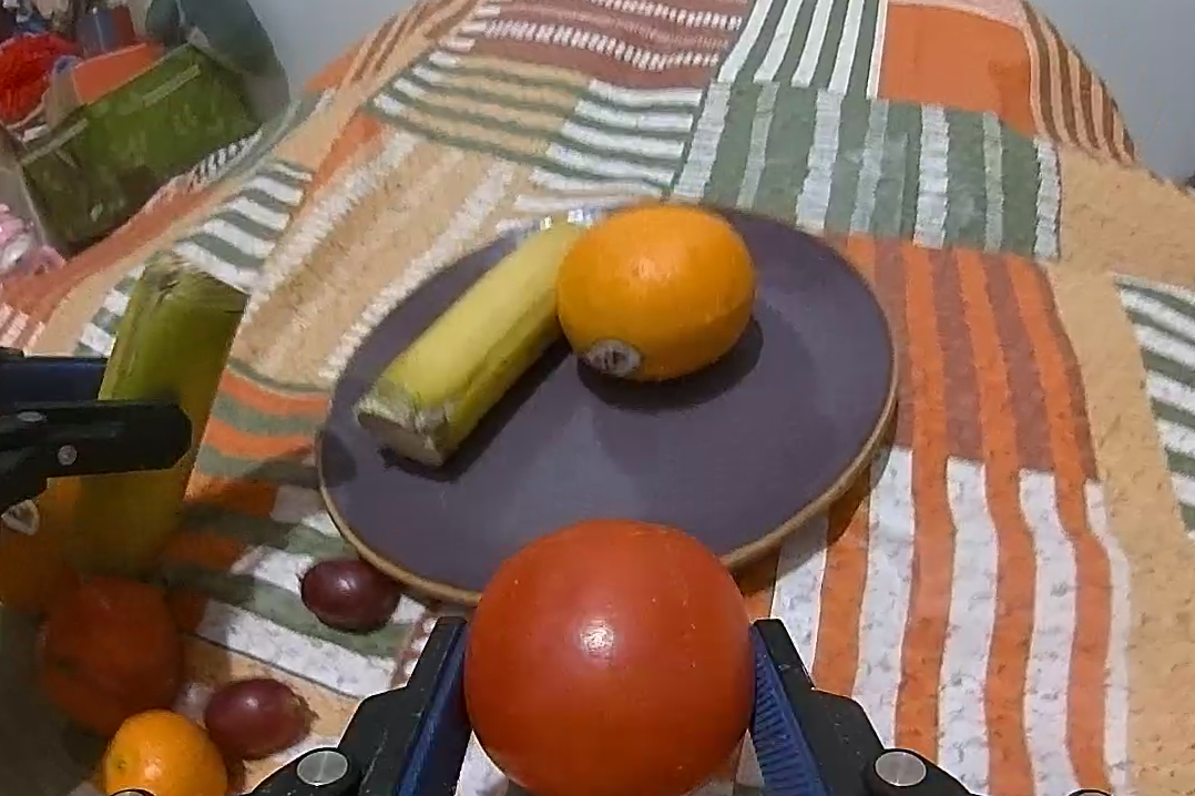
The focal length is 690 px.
Distance to the camera of the red tomato at (609, 660), compared with the orange at (652, 289): closer.
In image terms, the vertical direction the dark purple plate at (749, 445) must move to reach the orange at (652, 289) is up.
Judged by distance to the camera, the red tomato at (609, 660) versus the dark purple plate at (749, 445) is closer.
versus the red tomato at (609, 660), the sticker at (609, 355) in camera depth: farther
The red tomato at (609, 660) is the target; the vertical direction the sticker needs to travel in the image is down.
